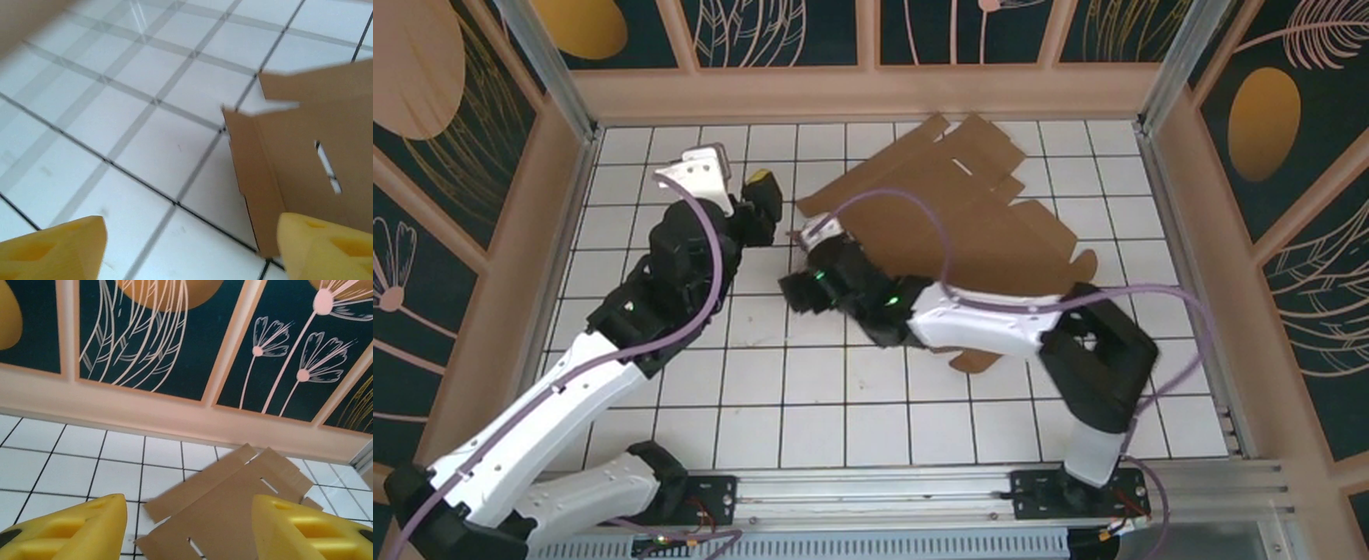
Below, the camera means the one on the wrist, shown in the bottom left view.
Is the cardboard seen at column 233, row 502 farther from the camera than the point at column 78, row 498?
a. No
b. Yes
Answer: b.
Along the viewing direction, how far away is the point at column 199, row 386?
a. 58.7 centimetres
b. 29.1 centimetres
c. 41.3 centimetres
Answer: a.
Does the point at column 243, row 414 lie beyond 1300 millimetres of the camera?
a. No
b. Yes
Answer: a.
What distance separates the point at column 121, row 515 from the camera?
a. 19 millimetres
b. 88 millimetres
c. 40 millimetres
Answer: b.
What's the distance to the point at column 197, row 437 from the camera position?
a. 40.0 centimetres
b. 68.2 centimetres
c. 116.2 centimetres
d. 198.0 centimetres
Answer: b.
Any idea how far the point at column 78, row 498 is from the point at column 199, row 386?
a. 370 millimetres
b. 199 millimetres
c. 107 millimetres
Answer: a.
